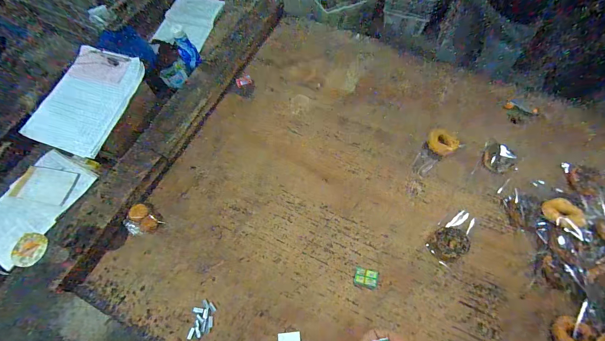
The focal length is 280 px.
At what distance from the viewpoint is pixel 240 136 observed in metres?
0.914

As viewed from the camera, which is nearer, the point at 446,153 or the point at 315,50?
the point at 446,153

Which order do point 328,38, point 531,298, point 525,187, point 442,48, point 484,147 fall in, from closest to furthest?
point 531,298 → point 525,187 → point 484,147 → point 442,48 → point 328,38

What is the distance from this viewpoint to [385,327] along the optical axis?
660mm

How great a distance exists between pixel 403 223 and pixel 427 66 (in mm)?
566

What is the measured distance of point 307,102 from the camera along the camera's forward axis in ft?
3.211

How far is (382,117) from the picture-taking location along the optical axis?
919 millimetres

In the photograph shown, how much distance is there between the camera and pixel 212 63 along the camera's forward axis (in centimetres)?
101.8

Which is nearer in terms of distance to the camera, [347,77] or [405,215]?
[405,215]

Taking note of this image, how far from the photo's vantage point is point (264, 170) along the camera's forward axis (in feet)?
2.794

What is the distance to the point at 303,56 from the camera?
3.527ft

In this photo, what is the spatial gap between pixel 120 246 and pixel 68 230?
4.77 inches

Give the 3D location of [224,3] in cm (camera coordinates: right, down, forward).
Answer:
(-30.5, -65.3, 110.3)

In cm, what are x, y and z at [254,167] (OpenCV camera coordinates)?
(-14.4, -0.8, 85.4)

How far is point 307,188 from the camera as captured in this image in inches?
32.44

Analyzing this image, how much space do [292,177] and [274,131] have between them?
0.587 ft

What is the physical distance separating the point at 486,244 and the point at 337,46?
0.808 m

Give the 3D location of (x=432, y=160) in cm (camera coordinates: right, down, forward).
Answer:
(38.3, -2.8, 82.8)

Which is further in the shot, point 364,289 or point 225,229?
point 225,229

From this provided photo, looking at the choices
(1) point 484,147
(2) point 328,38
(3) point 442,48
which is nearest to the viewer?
(1) point 484,147

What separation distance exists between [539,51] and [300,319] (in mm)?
1067

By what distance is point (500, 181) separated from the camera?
0.787 meters

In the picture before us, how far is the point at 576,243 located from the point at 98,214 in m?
1.182
